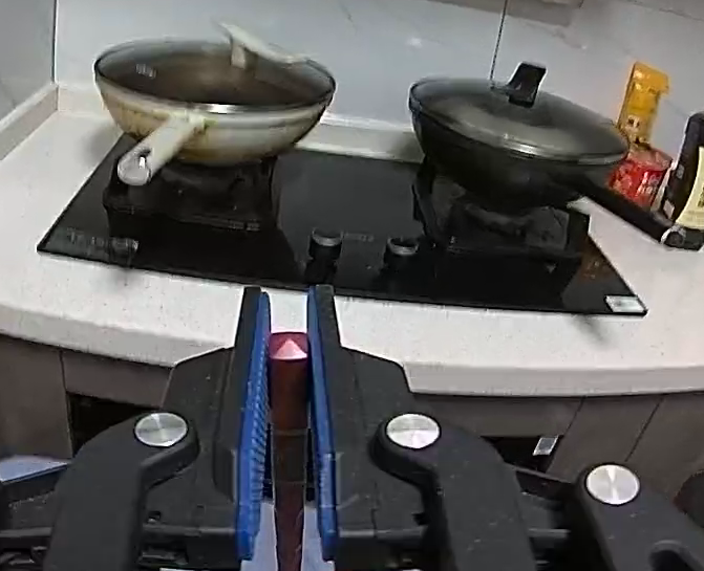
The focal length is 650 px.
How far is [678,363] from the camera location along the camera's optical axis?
71.2 cm

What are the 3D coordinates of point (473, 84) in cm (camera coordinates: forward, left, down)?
(88.0, -17.8, -28.1)

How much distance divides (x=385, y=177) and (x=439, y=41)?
10.43 inches

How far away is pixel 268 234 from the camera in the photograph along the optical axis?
0.813m

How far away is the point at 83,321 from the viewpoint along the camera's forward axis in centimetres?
60.8

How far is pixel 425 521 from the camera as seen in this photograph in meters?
0.075

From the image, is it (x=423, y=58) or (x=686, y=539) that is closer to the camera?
(x=686, y=539)

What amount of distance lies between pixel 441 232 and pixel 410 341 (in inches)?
9.55

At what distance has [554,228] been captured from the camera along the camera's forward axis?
91.7 cm

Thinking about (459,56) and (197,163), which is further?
(459,56)

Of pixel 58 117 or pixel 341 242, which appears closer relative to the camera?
pixel 341 242

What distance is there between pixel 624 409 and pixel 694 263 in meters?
0.341

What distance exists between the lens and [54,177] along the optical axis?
33.22 inches

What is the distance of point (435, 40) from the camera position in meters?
1.055

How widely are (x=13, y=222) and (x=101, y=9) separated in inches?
18.91

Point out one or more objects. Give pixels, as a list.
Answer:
- dark red chopstick (290, 462)

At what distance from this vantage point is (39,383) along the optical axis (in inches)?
26.23

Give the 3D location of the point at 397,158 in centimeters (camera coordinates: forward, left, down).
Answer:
(111.4, -8.0, -22.0)
